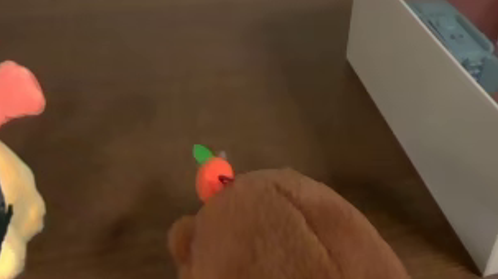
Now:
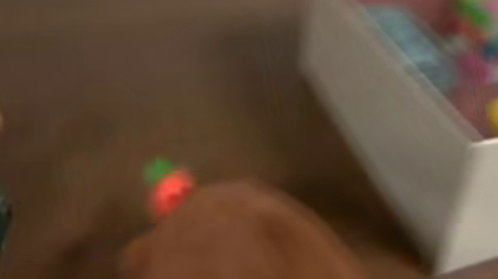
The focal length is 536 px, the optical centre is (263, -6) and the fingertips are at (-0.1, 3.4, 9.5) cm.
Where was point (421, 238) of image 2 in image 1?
[470, 237]
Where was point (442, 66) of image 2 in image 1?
[488, 65]
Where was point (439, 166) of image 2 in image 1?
[489, 167]
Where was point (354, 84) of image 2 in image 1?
[398, 78]
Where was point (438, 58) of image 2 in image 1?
[483, 56]
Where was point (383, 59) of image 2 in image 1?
[434, 54]
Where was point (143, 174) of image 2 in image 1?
[189, 155]
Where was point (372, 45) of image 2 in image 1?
[419, 38]
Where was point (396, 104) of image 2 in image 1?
[445, 100]
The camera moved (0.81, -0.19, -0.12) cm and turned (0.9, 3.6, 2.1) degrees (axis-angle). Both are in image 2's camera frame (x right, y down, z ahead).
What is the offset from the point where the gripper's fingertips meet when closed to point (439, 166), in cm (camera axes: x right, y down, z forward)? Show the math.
In image 1: (489, 167)
Lens distortion: small
Without the rotation = (489, 167) rotated by (-0.9, -3.6, -2.1) degrees = (457, 164)
Parallax in x = 457 - 439 = 18 px
Pixels from centre = 457 - 263 = 194 px
Depth = (focal length * move right - pixels from centre * move ahead) / parallax = (536 * 0.81 - 194 * (-0.12)) / 18 = (434.16 - (-23.28)) / 18 = 457.44 / 18 = 25.4 cm
Right of the camera = (x - centre x) * depth / focal length = (439 - 263) * 25.4 / 536 = 8.3 cm
Down from the camera = (y - centre y) * depth / focal length = (166 - (-6)) * 25.4 / 536 = 8.2 cm
From the fingertips = (right, down, depth) - fingertips = (8.3, 8.2, 25.4) - (-0.1, 3.4, 9.5) = (8.4, 4.8, 15.9) cm
Between the fingers? no
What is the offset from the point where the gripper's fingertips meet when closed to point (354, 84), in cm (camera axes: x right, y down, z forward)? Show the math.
In image 1: (398, 78)
Lens distortion: small, but the point shifts too little to triangulate reliably
Estimated depth: about 34.2 cm
Right of the camera = (x - centre x) * depth / focal length = (354 - 263) * 34.2 / 536 = 5.8 cm
Down from the camera = (y - centre y) * depth / focal length = (84 - (-6)) * 34.2 / 536 = 5.7 cm
From the fingertips = (right, down, depth) - fingertips = (5.8, 5.7, 34.2) - (-0.1, 3.4, 9.5) = (5.9, 2.3, 24.7) cm
Between the fingers? no
